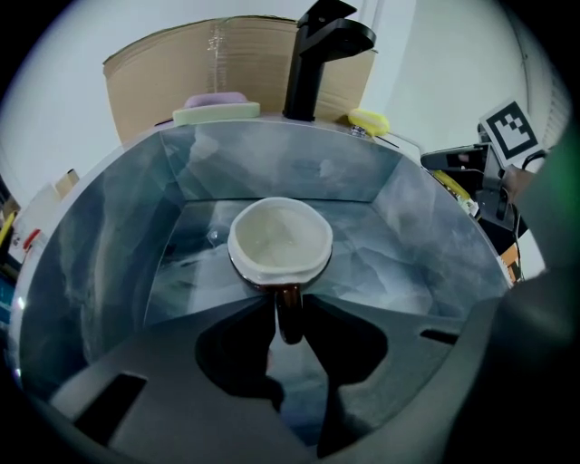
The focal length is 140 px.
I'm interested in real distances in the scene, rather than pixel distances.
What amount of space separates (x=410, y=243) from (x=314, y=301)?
239 mm

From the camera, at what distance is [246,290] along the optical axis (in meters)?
0.144

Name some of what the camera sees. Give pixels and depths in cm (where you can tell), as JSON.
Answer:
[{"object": "cup", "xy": [279, 240], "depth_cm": 16.3}, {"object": "sink", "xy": [117, 246]}]

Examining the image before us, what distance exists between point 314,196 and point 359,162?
103 millimetres

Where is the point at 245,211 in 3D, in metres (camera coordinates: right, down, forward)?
(-0.046, -0.019, 0.136)

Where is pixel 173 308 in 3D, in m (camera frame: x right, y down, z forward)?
(-0.129, 0.088, 0.112)

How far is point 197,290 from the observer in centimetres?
13.2

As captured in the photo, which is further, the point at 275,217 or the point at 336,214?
the point at 336,214

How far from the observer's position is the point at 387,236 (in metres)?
0.231

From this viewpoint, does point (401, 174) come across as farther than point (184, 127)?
Yes

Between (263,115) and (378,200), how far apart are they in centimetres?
28.8

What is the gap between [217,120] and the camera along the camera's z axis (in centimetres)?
13.4

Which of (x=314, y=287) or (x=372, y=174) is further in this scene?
(x=372, y=174)

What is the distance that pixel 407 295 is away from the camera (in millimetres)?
155

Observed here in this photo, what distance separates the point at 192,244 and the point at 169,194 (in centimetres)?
8.7

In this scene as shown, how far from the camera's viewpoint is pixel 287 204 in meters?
0.146

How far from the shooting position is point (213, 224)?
19.7 centimetres

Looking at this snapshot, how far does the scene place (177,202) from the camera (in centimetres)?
18.8
